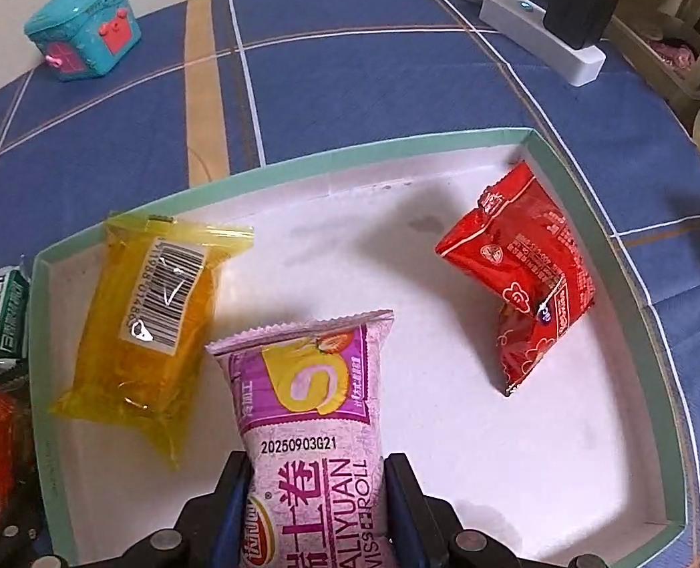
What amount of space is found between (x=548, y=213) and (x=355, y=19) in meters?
0.253

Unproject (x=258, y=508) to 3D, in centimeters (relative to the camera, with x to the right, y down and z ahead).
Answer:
(-2.1, 5.3, 8.5)

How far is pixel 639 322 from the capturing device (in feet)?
0.532

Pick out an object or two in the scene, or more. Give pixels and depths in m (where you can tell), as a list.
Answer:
- white tray [507, 479]: 0.157 m
- power strip [540, 39]: 0.275 m
- yellow packet [153, 339]: 0.141 m
- purple Swiss roll packet [313, 459]: 0.092 m
- teal toy box [83, 29]
- red snack bag [527, 272]: 0.155 m

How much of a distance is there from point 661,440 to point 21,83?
604 mm

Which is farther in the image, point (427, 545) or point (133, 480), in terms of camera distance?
point (133, 480)

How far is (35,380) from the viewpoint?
0.147 metres

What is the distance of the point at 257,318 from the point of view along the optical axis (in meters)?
0.186

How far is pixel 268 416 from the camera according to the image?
0.100m

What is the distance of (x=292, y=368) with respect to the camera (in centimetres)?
10.9

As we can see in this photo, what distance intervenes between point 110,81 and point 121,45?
4.5 cm

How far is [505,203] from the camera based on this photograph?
0.166 meters

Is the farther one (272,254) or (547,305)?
(272,254)

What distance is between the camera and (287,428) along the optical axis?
0.097 m

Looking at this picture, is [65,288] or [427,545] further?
[65,288]

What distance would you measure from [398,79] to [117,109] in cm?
20.5

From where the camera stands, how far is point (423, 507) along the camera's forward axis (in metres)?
0.079

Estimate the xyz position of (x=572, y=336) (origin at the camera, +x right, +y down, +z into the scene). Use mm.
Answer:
(112, 22, 185)
